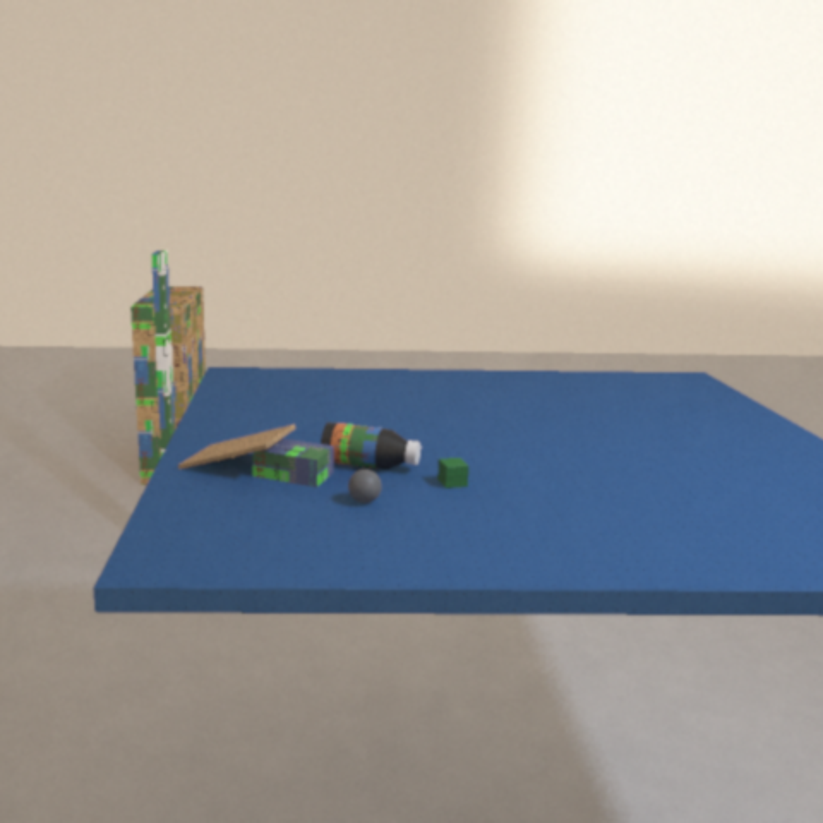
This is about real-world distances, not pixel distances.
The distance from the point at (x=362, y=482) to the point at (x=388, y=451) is 4.3 in.
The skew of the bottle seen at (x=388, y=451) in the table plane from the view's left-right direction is 13°.
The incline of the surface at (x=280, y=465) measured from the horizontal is 90°.
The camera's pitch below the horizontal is 17°.
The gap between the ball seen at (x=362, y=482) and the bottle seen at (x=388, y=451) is 2.7 in.
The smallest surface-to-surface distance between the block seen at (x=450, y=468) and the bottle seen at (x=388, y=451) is 1.2 in.
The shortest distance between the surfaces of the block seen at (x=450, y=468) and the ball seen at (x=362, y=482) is 3.7 in.
